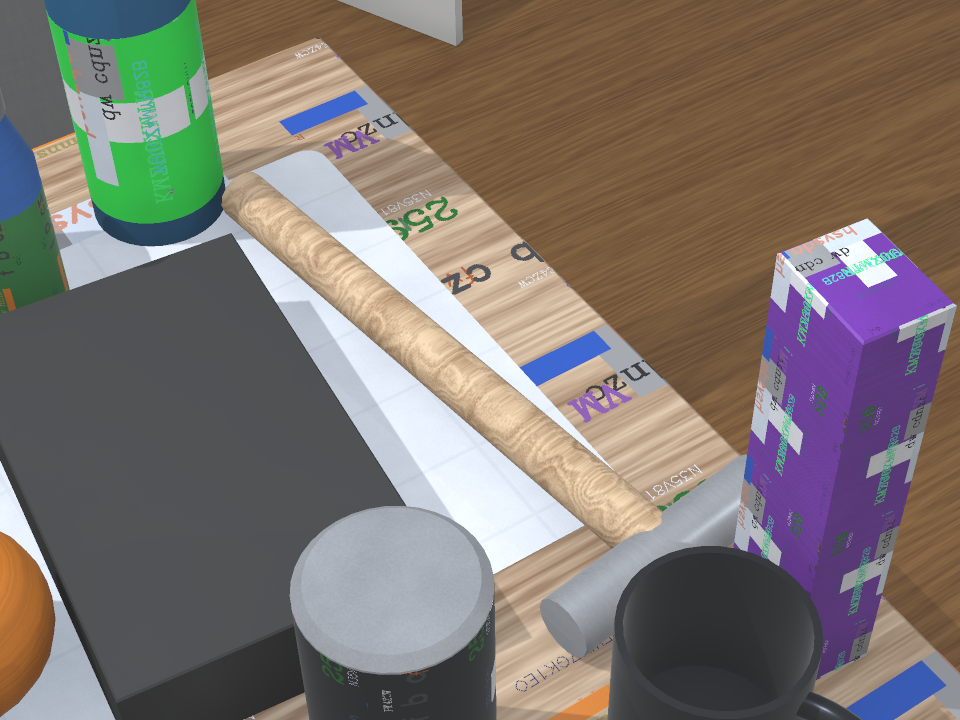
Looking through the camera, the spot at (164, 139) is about 801 mm away.
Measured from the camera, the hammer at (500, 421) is 734 mm away.
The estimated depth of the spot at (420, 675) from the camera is 541 mm.
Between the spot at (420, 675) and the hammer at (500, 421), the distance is 208 mm.
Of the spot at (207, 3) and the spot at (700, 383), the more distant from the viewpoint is the spot at (207, 3).
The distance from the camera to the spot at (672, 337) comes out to 1693 mm.
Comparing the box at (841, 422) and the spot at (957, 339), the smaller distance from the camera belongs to the box at (841, 422).
